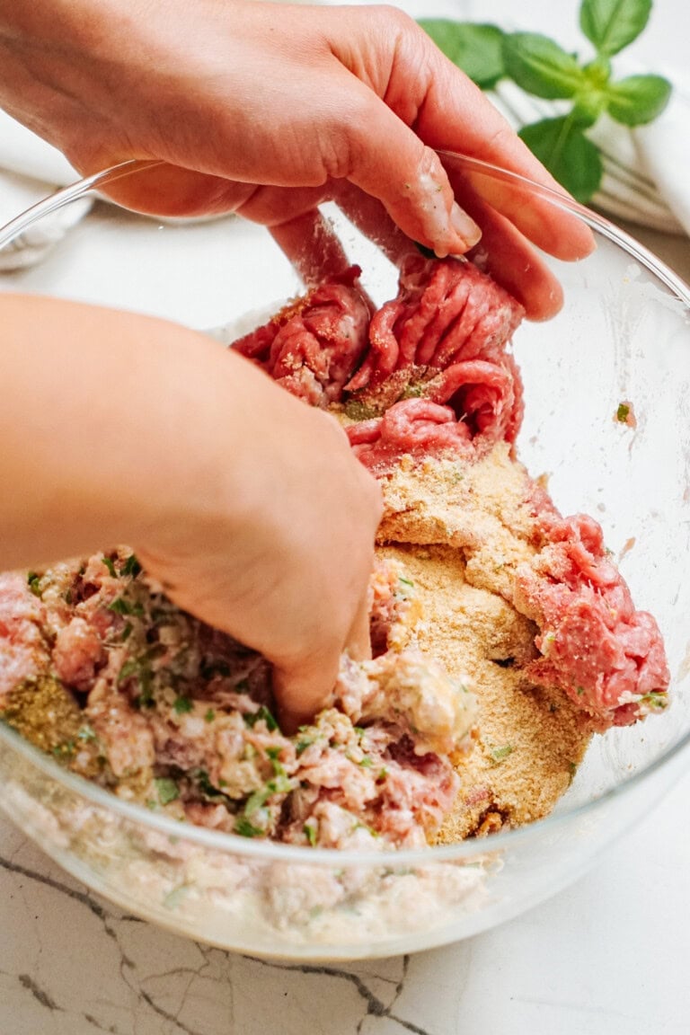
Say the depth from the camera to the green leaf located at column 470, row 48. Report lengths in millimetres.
approx. 632 mm

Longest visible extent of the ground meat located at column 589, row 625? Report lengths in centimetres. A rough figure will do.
approx. 7 cm

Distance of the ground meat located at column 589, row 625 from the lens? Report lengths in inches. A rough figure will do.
approx. 18 in

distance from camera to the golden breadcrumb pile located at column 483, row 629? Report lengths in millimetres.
approx. 466 mm

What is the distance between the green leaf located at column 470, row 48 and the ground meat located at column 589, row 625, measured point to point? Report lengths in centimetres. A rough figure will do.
approx. 29 cm

